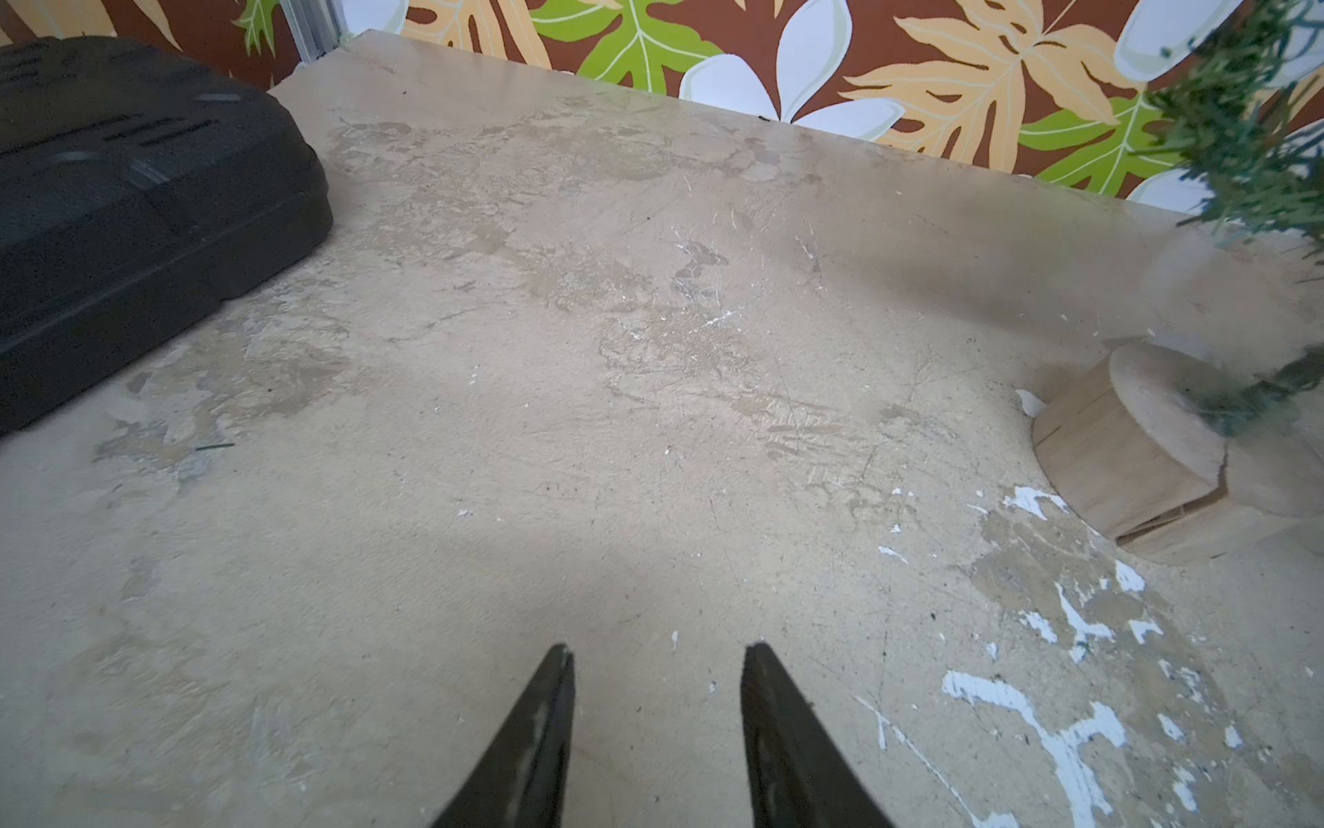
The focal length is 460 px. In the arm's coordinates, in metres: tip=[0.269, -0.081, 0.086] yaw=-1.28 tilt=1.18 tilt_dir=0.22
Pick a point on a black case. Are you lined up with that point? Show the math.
Black case: pixel (163, 182)
Where the gripper would land if it went straight down: (621, 732)
Gap right in the image ≈ -0.201 m
Gap up in the image ≈ 0.162 m
Image right, in the arm's axes = (cos(yaw), sin(yaw)) = (cos(-1.28), sin(-1.28)) = (0.287, -0.958)
Image up, in the arm's axes = (-sin(yaw), cos(yaw)) = (0.958, 0.287)
Move = gap right × image right + gap up × image up = -0.201 × (0.287, -0.958) + 0.162 × (0.958, 0.287) = (0.098, 0.239) m
Target = tip + move = (0.269, -0.081) + (0.098, 0.239) = (0.367, 0.158) m
Distance to move = √(0.098² + 0.239²) = 0.258 m
Lined up (within 0.02 m)? 0.258 ≥ 0.02, so no
